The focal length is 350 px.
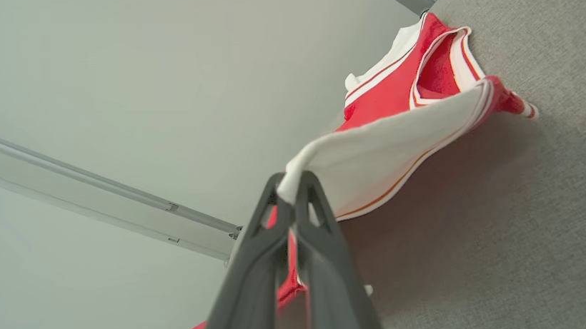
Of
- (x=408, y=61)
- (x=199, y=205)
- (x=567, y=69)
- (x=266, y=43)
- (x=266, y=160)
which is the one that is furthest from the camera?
(x=199, y=205)

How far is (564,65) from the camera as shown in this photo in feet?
0.755

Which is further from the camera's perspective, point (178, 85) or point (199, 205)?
point (199, 205)

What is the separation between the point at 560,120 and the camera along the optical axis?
0.219 m

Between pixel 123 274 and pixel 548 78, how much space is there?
1196mm

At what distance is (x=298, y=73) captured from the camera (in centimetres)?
84.2

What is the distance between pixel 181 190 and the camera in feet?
3.982

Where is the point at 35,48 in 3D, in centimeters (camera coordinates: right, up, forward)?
(-64.8, 29.3, 83.5)

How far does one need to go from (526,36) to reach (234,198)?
105.5 centimetres

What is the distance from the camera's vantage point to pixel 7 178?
43.63 inches

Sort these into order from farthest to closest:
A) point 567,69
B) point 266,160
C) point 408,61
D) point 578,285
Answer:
1. point 266,160
2. point 408,61
3. point 567,69
4. point 578,285

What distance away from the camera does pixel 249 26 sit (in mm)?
766

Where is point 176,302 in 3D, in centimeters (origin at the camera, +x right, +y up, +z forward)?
(-37.4, -44.7, 112.7)

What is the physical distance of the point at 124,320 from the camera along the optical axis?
104.0 cm

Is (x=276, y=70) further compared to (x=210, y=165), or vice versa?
(x=210, y=165)

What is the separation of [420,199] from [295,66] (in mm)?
599

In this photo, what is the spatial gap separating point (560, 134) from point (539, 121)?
18 millimetres

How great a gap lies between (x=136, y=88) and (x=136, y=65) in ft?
0.248

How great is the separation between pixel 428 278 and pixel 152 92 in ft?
2.802

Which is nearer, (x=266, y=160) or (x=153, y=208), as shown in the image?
(x=266, y=160)

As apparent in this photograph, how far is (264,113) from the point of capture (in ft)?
3.084

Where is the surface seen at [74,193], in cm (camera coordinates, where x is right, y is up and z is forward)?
(-74.6, -9.8, 116.6)

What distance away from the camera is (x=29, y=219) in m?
1.069
